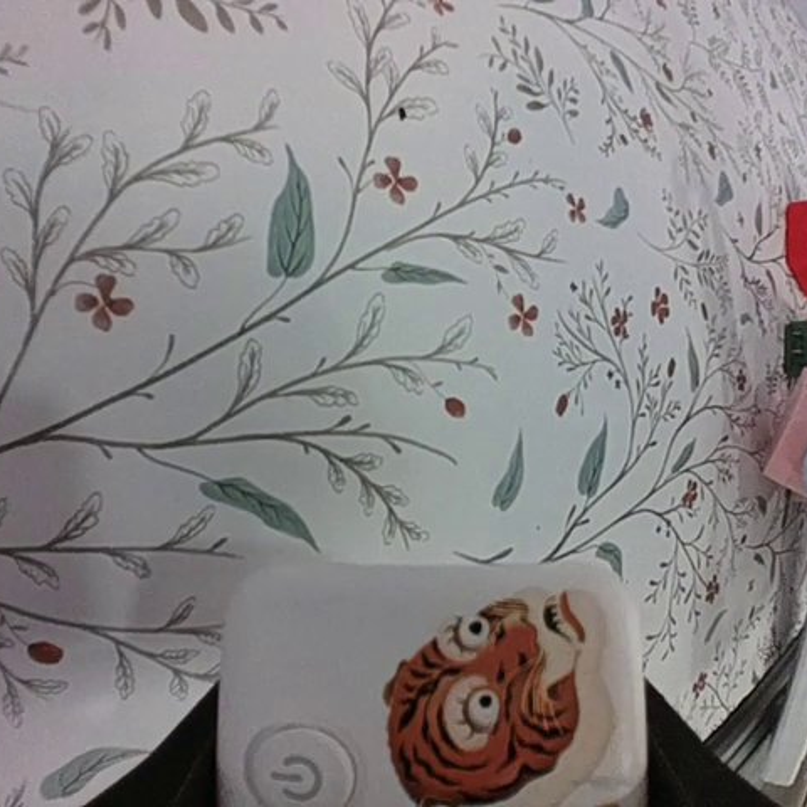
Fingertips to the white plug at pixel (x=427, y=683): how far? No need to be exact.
0.03 m.
